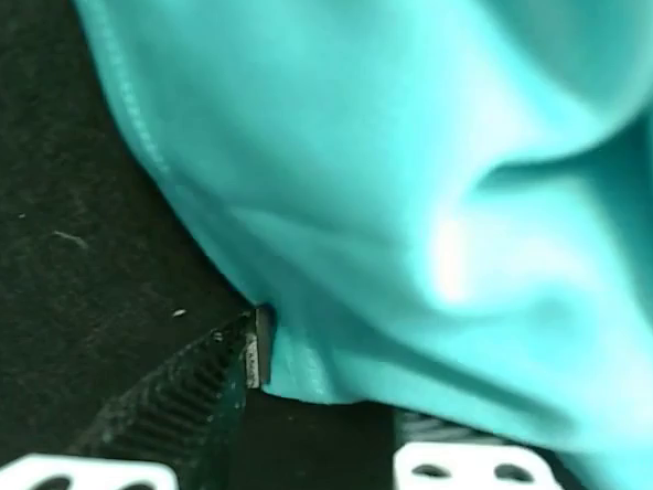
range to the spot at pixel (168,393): 0.092m
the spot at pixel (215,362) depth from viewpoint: 0.101m
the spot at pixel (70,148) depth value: 0.123m
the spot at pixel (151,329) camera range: 0.129m
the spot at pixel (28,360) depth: 0.136m
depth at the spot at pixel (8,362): 0.138m
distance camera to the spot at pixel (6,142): 0.126m
